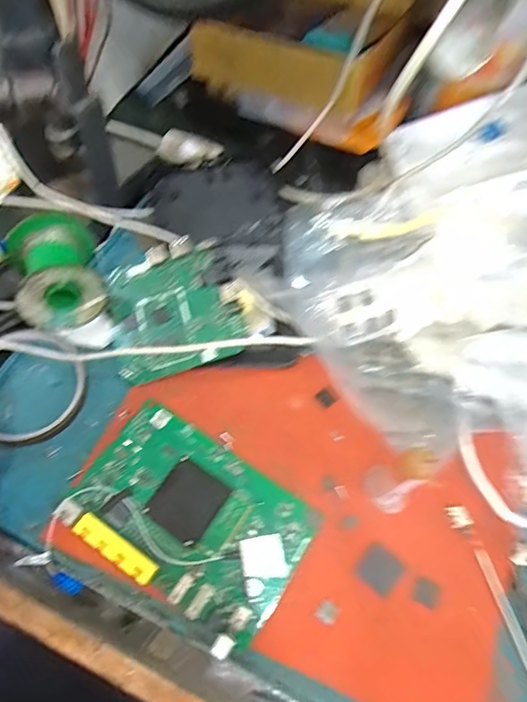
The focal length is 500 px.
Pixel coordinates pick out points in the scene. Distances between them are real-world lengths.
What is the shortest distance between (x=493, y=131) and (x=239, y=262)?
0.27 m

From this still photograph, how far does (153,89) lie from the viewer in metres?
0.51

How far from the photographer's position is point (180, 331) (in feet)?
1.22

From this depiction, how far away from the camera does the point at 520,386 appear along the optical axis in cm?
34.3

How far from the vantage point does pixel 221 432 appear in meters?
0.35

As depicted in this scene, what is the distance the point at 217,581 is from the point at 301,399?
135mm

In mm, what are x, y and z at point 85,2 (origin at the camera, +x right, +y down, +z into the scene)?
(-136, -266, 380)

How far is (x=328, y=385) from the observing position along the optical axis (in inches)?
14.62

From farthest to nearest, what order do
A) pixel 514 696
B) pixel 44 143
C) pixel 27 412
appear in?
pixel 44 143 → pixel 27 412 → pixel 514 696

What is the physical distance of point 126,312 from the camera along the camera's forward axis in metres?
0.39

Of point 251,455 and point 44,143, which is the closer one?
point 251,455

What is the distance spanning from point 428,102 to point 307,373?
311 millimetres

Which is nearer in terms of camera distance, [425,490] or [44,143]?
[425,490]

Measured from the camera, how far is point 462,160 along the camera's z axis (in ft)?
1.47

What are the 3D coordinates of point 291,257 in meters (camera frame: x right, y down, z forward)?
(0.020, -0.068, 0.363)

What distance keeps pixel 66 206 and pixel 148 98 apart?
18.3cm

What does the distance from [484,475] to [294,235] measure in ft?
0.70

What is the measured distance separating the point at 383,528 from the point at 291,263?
19.3cm

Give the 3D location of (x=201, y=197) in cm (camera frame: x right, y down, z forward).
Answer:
(-5.5, -13.6, 44.1)

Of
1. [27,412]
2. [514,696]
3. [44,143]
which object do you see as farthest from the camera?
[44,143]

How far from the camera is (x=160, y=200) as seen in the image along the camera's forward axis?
1.414 ft

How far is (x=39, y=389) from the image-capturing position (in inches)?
14.77
